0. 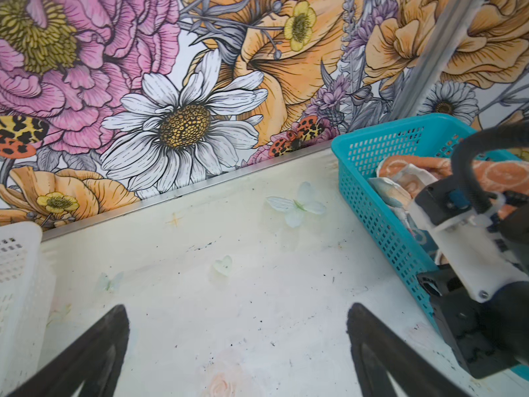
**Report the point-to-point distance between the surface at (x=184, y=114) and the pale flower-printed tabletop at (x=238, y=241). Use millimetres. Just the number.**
238

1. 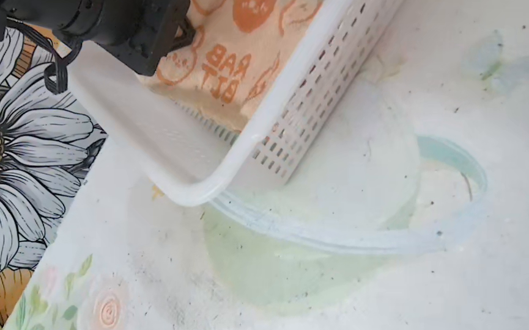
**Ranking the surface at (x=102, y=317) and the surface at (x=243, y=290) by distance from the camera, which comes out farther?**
surface at (x=102, y=317)

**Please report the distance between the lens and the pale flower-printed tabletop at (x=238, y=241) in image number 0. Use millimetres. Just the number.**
412

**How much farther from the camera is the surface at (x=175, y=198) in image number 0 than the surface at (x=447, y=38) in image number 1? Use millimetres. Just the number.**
163

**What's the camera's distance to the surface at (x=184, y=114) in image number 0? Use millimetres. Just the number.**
386

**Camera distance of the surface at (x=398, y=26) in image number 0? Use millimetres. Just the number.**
464

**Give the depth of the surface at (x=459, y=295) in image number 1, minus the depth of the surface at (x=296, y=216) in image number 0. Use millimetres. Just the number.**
-198

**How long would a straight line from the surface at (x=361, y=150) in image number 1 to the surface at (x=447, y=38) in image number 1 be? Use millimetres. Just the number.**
94

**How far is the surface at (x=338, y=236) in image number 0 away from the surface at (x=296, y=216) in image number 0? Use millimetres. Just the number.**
81

